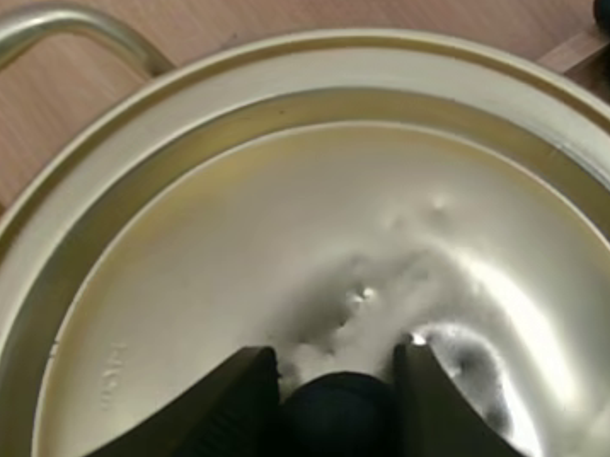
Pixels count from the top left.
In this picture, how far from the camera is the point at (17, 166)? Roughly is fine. 24 cm
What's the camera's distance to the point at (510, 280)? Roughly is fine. 14 cm
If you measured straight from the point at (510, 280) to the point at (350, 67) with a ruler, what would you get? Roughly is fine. 6 cm
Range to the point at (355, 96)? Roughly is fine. 14 cm
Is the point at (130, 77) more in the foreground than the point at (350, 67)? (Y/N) N
